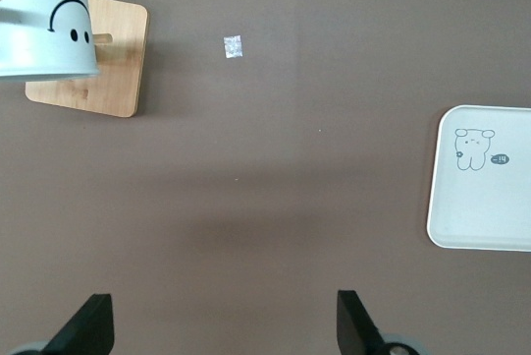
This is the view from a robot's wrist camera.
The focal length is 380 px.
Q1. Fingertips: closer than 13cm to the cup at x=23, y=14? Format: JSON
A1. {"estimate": false}

